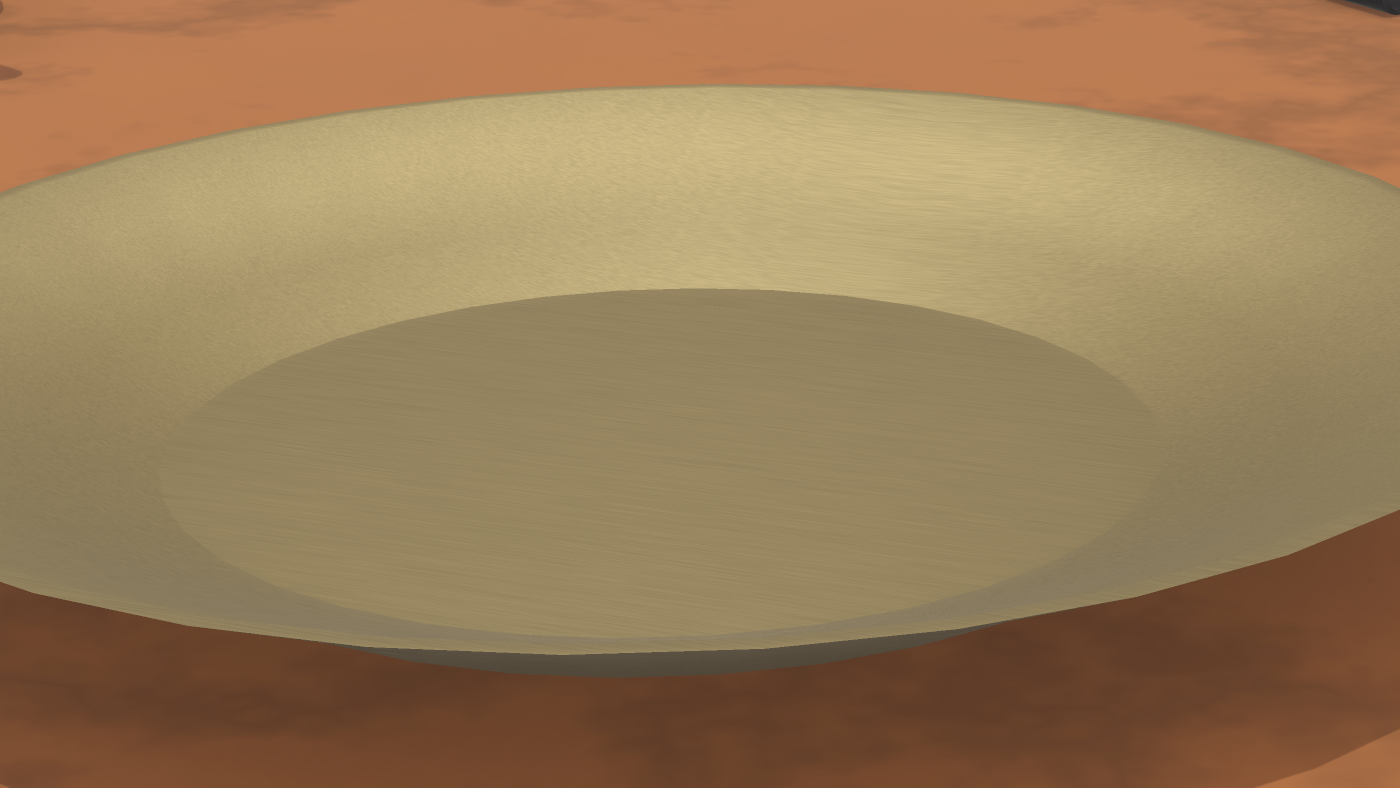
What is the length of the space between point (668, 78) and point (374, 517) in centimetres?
25.9

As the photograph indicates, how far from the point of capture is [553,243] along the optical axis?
22.32 inches

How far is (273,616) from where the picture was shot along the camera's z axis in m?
0.418

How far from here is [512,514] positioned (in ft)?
1.520

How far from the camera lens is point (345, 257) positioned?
1.828ft

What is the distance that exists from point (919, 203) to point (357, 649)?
0.590 feet

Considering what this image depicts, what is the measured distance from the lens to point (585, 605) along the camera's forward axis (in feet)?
1.419

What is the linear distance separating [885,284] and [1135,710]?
15.5 centimetres

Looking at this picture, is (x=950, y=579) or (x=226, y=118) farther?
(x=226, y=118)

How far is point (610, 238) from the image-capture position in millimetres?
569

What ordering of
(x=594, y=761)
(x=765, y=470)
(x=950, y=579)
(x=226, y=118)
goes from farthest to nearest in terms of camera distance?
(x=226, y=118) → (x=765, y=470) → (x=950, y=579) → (x=594, y=761)

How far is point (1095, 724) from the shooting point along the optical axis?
405 mm

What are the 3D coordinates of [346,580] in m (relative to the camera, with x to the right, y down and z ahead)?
(-0.046, 0.024, 0.442)

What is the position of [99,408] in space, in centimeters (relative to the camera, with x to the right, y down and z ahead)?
(-8.7, 0.2, 49.8)

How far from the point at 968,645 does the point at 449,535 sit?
0.074 metres

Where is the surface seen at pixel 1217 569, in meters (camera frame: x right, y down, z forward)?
(0.058, 0.020, 0.384)

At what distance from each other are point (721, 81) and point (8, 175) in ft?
0.485

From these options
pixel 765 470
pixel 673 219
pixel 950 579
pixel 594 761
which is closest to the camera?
pixel 594 761

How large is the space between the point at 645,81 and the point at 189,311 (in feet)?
0.625

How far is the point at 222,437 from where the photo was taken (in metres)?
0.495

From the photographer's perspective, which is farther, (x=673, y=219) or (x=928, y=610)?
(x=673, y=219)

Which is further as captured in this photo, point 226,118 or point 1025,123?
point 226,118

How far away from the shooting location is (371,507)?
1.532ft
